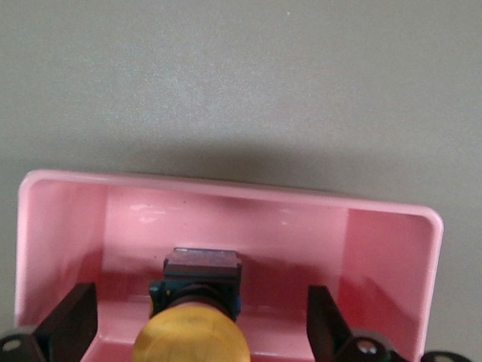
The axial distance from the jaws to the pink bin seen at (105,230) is 32 millimetres.
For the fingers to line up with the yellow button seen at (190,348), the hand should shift 2 millimetres left.
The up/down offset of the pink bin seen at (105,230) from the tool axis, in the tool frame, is 20 millimetres up.
